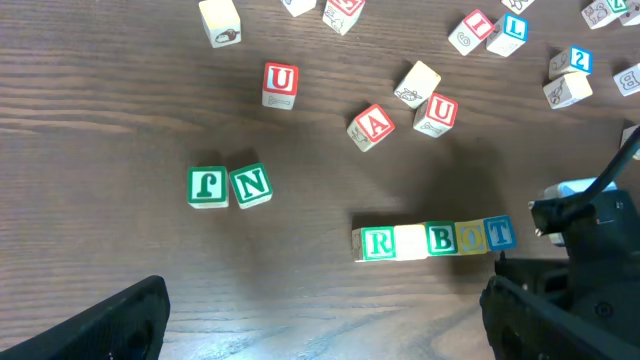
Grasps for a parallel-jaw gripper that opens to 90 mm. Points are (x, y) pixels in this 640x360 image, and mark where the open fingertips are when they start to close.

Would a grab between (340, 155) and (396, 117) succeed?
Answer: Yes

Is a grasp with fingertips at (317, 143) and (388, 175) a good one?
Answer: No

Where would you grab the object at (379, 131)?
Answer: [[361, 162], [369, 103]]

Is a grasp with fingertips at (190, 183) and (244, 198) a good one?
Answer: No

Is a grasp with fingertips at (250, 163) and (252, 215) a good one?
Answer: Yes

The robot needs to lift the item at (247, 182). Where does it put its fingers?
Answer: [[230, 161], [234, 222]]

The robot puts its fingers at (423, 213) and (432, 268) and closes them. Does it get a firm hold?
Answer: Yes

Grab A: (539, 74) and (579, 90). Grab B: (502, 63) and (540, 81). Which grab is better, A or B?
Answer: A

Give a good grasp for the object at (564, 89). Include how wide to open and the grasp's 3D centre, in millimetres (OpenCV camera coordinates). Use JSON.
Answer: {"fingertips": [[548, 52], [572, 111]], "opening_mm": 79, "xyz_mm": [287, -119, 388]}

